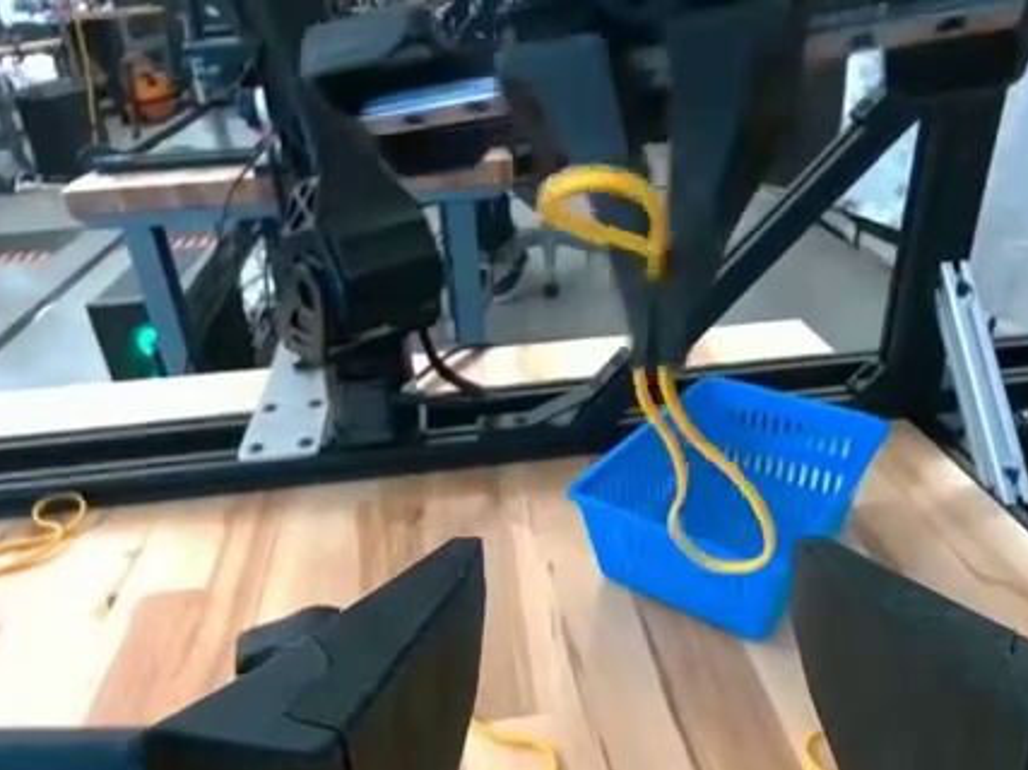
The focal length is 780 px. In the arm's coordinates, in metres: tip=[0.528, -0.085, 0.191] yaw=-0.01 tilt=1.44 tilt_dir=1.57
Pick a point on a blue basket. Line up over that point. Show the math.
Blue basket: at (802, 443)
Spot straight below the gripper: below the picture
Error right in the picture ≈ 0.113 m
Error up in the picture ≈ 0.313 m
Picture right, in the arm's axes = (cos(yaw), sin(yaw)) = (cos(-0.01), sin(-0.01)) = (1.000, -0.010)
Picture up, in the arm's axes = (-sin(yaw), cos(yaw)) = (0.010, 1.000)
Move = error right × picture right + error up × picture up = 0.113 × (1.000, -0.010) + 0.313 × (0.010, 1.000) = (0.116, 0.312) m
Goal = tip + move = (0.528, -0.085) + (0.116, 0.312) = (0.644, 0.227) m
Distance to move = √(0.116² + 0.312²) = 0.333 m
Lined up already (within 0.02 m)? 0.333 ≥ 0.02, so no
